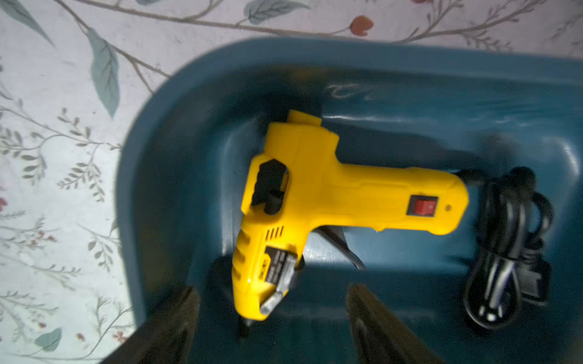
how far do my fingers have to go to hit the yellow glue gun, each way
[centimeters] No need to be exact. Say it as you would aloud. right by one centimetre, then up by four centimetres, then forward by two centimetres
